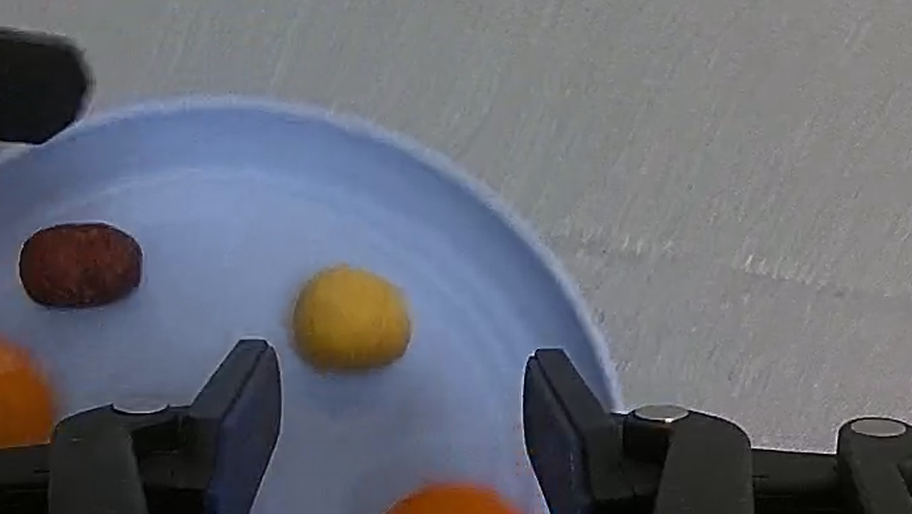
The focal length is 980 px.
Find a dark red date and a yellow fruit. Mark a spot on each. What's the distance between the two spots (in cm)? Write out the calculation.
Dark red date: pixel (79, 266), depth ≈ 24.5 cm
Yellow fruit: pixel (350, 316), depth ≈ 23.2 cm
Gap across the image ≈ 7.2 cm
Depth gap = 24.5 − 23.2 = 1.3 cm
Total distance = √(gap across the image² + depth gap²) = √(7.2² + 1.3²) = 7.3 cm
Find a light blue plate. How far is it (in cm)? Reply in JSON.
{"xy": [518, 257], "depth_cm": 24.2}
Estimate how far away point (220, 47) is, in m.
0.313
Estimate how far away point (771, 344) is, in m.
0.251
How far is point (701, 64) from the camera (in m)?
0.310
